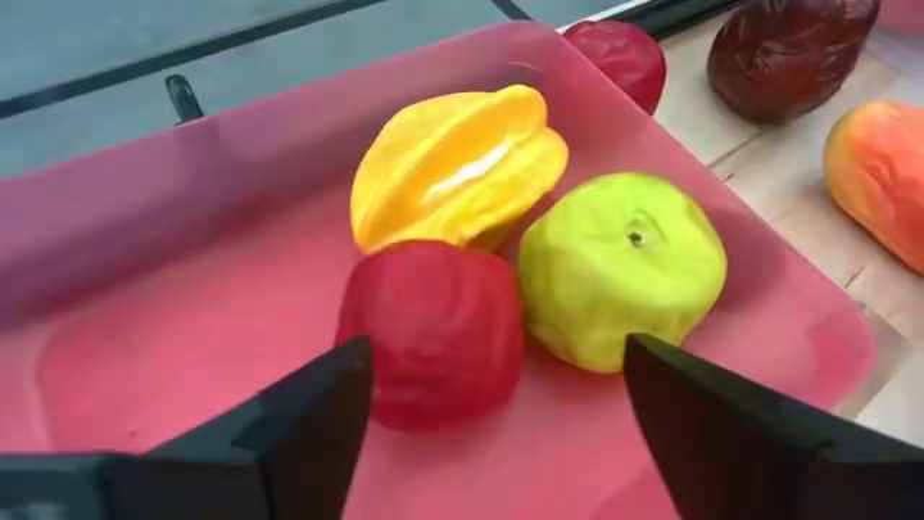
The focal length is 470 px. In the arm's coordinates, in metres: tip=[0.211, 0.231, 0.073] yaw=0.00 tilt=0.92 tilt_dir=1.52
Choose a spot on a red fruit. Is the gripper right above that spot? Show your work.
Red fruit: at (430, 332)
Where the gripper would land: (493, 386)
Gap right in the picture ≈ -0.018 m
Gap up in the picture ≈ 0.010 m
Picture right, in the arm's axes = (cos(yaw), sin(yaw)) = (cos(0.00), sin(0.00)) = (1.000, 0.000)
Picture up, in the arm's axes = (-sin(yaw), cos(yaw)) = (0.000, 1.000)
Move = gap right · picture right + gap up · picture up = -0.018 · (1.000, 0.000) + 0.010 · (0.000, 1.000) = (-0.018, 0.010) m
Goal = tip + move = (0.211, 0.231) + (-0.018, 0.010) = (0.193, 0.241) m
Length of the move = √((-0.018)² + 0.010²) = 0.021 m
Lined up (within 0.02 m)? 0.021 ≥ 0.02, so no
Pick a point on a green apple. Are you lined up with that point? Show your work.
Green apple: at (624, 267)
Where the gripper would land: (493, 386)
Gap right in the picture ≈ 0.041 m
Gap up in the picture ≈ 0.034 m
Picture right, in the arm's axes = (cos(yaw), sin(yaw)) = (cos(0.00), sin(0.00)) = (1.000, 0.000)
Picture up, in the arm's axes = (-sin(yaw), cos(yaw)) = (0.000, 1.000)
Move = gap right · picture right + gap up · picture up = 0.041 · (1.000, 0.000) + 0.034 · (0.000, 1.000) = (0.041, 0.034) m
Goal = tip + move = (0.211, 0.231) + (0.041, 0.034) = (0.252, 0.265) m
Length of the move = √(0.041² + 0.034²) = 0.053 m
Lined up (within 0.02 m)? 0.053 ≥ 0.02, so no
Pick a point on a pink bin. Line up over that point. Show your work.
Pink bin: at (173, 332)
Where the gripper would land: (493, 386)
Gap right in the picture ≈ -0.122 m
Gap up in the picture ≈ 0.033 m
Picture right, in the arm's axes = (cos(yaw), sin(yaw)) = (cos(0.00), sin(0.00)) = (1.000, 0.000)
Picture up, in the arm's axes = (-sin(yaw), cos(yaw)) = (0.000, 1.000)
Move = gap right · picture right + gap up · picture up = -0.122 · (1.000, 0.000) + 0.033 · (0.000, 1.000) = (-0.122, 0.033) m
Goal = tip + move = (0.211, 0.231) + (-0.122, 0.033) = (0.089, 0.264) m
Length of the move = √((-0.122)² + 0.033²) = 0.126 m
Already lined up (within 0.02 m)? 0.126 ≥ 0.02, so no
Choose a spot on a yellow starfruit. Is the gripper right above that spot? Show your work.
Yellow starfruit: at (454, 159)
Where the gripper would land: (493, 386)
Gap right in the picture ≈ -0.013 m
Gap up in the picture ≈ 0.086 m
Picture right, in the arm's axes = (cos(yaw), sin(yaw)) = (cos(0.00), sin(0.00)) = (1.000, 0.000)
Picture up, in the arm's axes = (-sin(yaw), cos(yaw)) = (0.000, 1.000)
Move = gap right · picture right + gap up · picture up = -0.013 · (1.000, 0.000) + 0.086 · (0.000, 1.000) = (-0.013, 0.086) m
Goal = tip + move = (0.211, 0.231) + (-0.013, 0.086) = (0.198, 0.317) m
Length of the move = √((-0.013)² + 0.086²) = 0.087 m
Lined up (within 0.02 m)? 0.087 ≥ 0.02, so no
